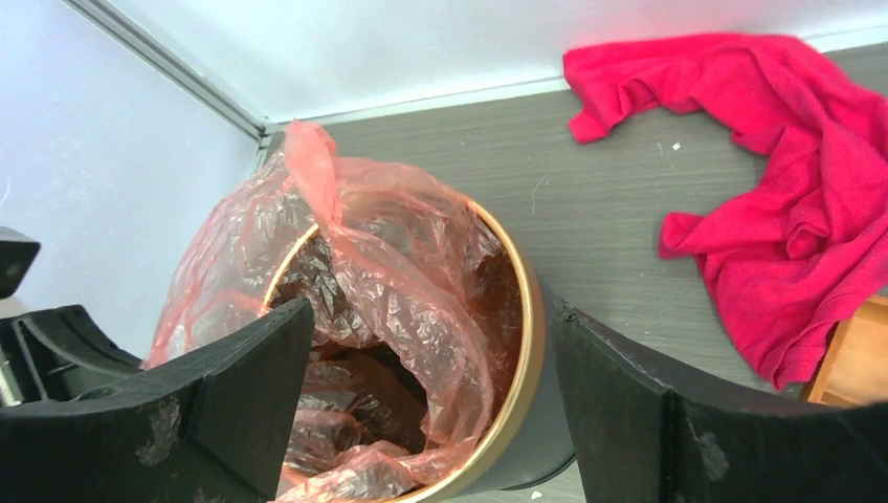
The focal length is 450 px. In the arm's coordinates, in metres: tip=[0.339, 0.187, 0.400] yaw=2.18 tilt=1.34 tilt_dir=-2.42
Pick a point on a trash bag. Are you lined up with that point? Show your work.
Trash bag: at (347, 233)
Spot straight below the gripper: (531, 377)
Offset right in the image ≈ -0.069 m
Offset up in the image ≈ 0.066 m
Image right, in the arm's axes = (cos(yaw), sin(yaw)) = (cos(2.18), sin(2.18)) = (-0.572, 0.820)
Image up, in the arm's axes = (-sin(yaw), cos(yaw)) = (-0.820, -0.572)
Move = offset right * image right + offset up * image up = -0.069 * (-0.572, 0.820) + 0.066 * (-0.820, -0.572) = (-0.015, -0.094) m
Target = tip + move = (0.339, 0.187) + (-0.015, -0.094) = (0.324, 0.093) m
Length of the move = sqrt((-0.015)^2 + (-0.094)^2) = 0.095 m
Lined up (within 0.02 m)? 0.095 >= 0.02, so no
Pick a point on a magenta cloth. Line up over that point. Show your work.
Magenta cloth: at (787, 248)
Spot straight below the gripper: (531, 377)
Offset right in the image ≈ 0.197 m
Offset up in the image ≈ 0.139 m
Image right, in the arm's axes = (cos(yaw), sin(yaw)) = (cos(2.18), sin(2.18)) = (-0.572, 0.820)
Image up, in the arm's axes = (-sin(yaw), cos(yaw)) = (-0.820, -0.572)
Move = offset right * image right + offset up * image up = 0.197 * (-0.572, 0.820) + 0.139 * (-0.820, -0.572) = (-0.227, 0.082) m
Target = tip + move = (0.339, 0.187) + (-0.227, 0.082) = (0.112, 0.269) m
Length of the move = sqrt((-0.227)^2 + 0.082^2) = 0.241 m
Lined up already (within 0.02 m)? 0.241 >= 0.02, so no
